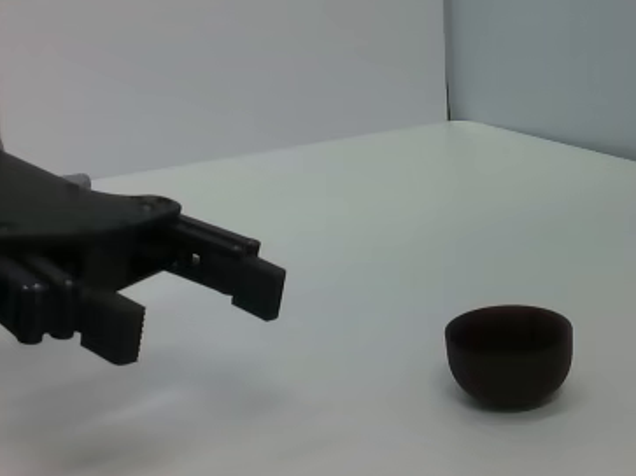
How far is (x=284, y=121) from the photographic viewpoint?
91.3 cm

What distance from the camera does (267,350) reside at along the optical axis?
19.51 inches

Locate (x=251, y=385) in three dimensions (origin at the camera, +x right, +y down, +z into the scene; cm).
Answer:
(-2.8, 6.2, 45.9)

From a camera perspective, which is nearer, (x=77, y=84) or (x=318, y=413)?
(x=318, y=413)

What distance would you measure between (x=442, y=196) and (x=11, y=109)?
33.2cm

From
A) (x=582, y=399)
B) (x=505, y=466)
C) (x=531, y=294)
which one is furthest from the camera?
(x=531, y=294)

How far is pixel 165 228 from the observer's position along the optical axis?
399mm

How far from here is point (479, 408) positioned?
420 millimetres

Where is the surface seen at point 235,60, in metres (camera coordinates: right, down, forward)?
(-0.068, -0.147, 0.879)

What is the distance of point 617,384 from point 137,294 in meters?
0.270

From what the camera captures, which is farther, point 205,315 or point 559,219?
point 559,219

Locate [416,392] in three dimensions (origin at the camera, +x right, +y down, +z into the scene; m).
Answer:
(0.040, 0.064, 0.439)

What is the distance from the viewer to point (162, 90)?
0.859m

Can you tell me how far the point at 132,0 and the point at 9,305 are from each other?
0.527 metres

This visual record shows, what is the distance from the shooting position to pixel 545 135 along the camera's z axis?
884 mm

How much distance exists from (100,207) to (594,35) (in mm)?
523

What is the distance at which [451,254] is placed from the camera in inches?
23.91

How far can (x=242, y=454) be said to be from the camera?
1.321 ft

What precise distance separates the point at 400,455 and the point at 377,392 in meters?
0.054

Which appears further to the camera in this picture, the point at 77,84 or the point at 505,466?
the point at 77,84

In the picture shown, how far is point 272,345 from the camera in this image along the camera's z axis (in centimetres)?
50.0

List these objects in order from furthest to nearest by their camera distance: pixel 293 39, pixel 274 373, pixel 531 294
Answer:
pixel 293 39
pixel 531 294
pixel 274 373

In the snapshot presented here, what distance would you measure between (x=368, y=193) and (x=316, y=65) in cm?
19.6
